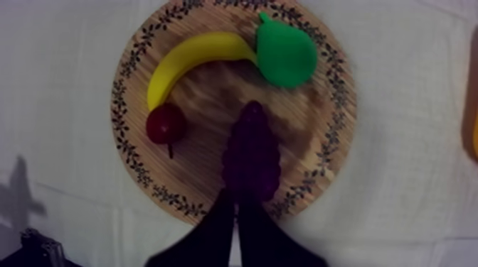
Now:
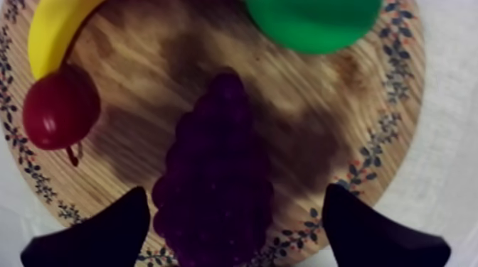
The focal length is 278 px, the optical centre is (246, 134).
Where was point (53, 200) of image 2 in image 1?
[149, 185]
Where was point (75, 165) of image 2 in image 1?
[171, 157]
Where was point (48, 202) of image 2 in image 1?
[145, 187]
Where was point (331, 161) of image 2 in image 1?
[311, 143]
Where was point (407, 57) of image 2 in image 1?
[343, 83]
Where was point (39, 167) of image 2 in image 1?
[142, 164]
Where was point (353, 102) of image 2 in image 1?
[317, 110]
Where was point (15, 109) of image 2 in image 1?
[127, 129]
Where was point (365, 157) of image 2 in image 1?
[329, 139]
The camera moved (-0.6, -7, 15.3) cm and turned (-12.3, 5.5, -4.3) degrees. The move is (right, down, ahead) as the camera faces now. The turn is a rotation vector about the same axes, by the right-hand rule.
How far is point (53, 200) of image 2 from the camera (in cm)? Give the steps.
Same point in image 1: (149, 185)
Lens distortion: too large to triangulate
Depth by eye: about 17.6 cm
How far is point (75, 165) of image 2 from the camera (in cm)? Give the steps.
Same point in image 1: (171, 157)
Lens distortion: too large to triangulate
Depth by eye: about 16.1 cm
